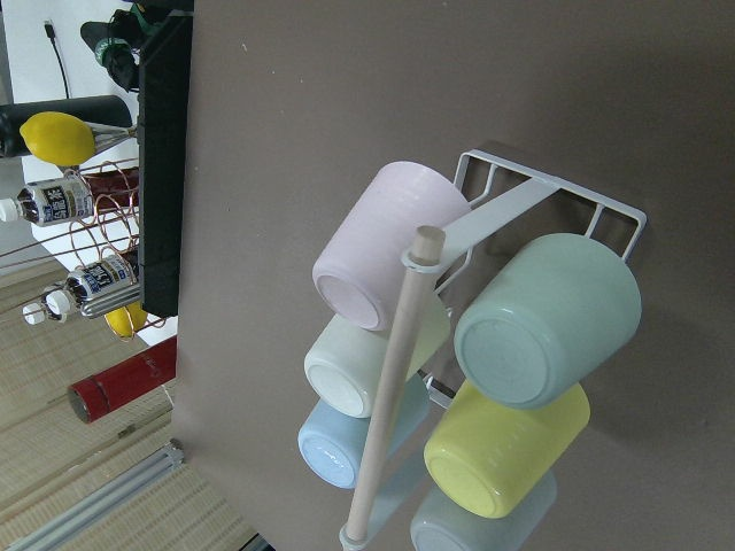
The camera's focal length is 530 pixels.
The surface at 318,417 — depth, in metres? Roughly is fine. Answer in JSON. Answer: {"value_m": 0.37}
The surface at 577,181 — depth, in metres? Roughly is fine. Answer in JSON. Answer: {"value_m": 0.36}
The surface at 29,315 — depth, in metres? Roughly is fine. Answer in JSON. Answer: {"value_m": 0.77}
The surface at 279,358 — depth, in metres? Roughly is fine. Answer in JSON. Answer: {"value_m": 0.64}
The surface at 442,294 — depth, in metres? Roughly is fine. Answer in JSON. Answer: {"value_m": 0.46}
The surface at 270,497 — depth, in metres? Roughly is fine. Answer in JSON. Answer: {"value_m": 0.78}
